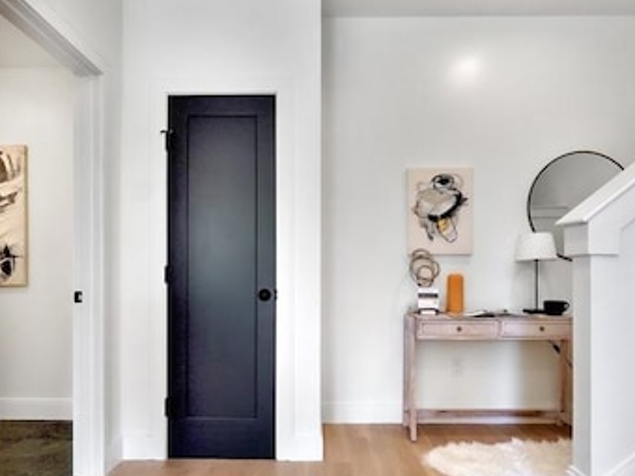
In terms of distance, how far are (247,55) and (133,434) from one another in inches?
90.6

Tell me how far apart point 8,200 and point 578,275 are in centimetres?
397

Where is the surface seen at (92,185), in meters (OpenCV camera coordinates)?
(-1.20, -0.27, 2.83)

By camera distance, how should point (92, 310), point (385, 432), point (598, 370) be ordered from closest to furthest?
point (598, 370), point (92, 310), point (385, 432)

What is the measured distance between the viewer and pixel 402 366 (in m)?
3.82

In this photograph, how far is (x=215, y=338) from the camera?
307 cm

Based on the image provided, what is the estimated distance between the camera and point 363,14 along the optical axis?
3.91 metres

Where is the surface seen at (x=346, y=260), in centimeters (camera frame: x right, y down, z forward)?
(21, 17, 388)

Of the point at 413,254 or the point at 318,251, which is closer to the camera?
the point at 318,251

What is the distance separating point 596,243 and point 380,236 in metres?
2.15

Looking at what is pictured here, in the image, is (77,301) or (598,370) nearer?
(598,370)

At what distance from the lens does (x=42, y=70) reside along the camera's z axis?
412 centimetres

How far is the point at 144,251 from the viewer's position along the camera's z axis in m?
3.11

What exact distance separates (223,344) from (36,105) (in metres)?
2.53

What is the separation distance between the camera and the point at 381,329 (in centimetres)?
385

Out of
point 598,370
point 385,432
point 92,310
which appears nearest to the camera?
point 598,370

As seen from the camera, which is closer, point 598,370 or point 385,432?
point 598,370

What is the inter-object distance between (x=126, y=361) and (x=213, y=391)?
540 mm

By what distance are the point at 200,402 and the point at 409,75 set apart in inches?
106

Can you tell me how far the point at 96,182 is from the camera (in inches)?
112

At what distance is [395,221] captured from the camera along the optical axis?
12.8 feet

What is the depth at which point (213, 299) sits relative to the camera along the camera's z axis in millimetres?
3091

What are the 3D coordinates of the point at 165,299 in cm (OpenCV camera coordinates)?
(-89, 36, 308)
